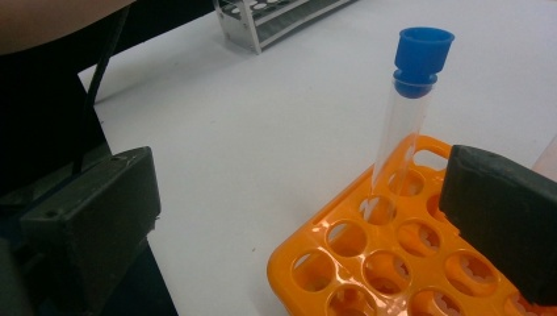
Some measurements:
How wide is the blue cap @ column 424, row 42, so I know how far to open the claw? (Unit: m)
0.015 meters

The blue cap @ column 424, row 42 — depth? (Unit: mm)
87 millimeters

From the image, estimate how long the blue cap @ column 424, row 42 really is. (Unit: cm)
2.3 centimeters

